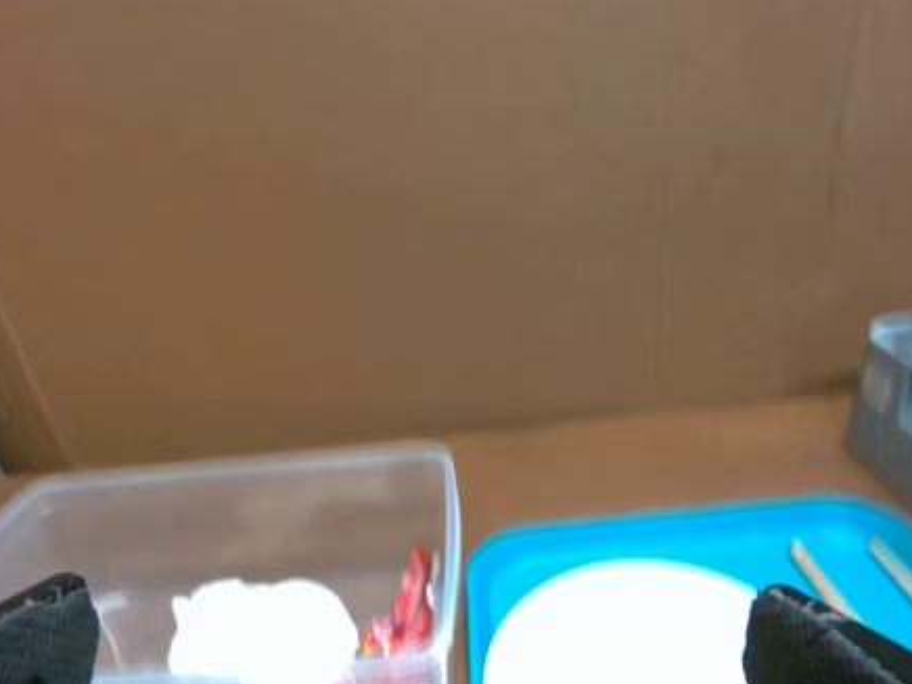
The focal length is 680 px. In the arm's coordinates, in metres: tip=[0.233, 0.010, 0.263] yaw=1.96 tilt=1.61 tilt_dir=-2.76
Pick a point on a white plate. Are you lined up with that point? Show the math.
White plate: pixel (616, 651)
Spot straight below the gripper: below the picture
Offset right in the picture ≈ 0.086 m
Offset up in the picture ≈ 0.231 m
Picture right, in the arm's axes = (cos(yaw), sin(yaw)) = (cos(1.96), sin(1.96)) = (-0.379, 0.925)
Picture up, in the arm's axes = (-sin(yaw), cos(yaw)) = (-0.925, -0.379)
Move = offset right × picture right + offset up × picture up = 0.086 × (-0.379, 0.925) + 0.231 × (-0.925, -0.379) = (-0.246, -0.008) m
New position = tip + move = (0.233, 0.010) + (-0.246, -0.008) = (-0.013, 0.002) m
Length of the move = √((-0.246)² + (-0.008)²) = 0.246 m
Lined up (within 0.02 m)? 0.246 ≥ 0.02, so no
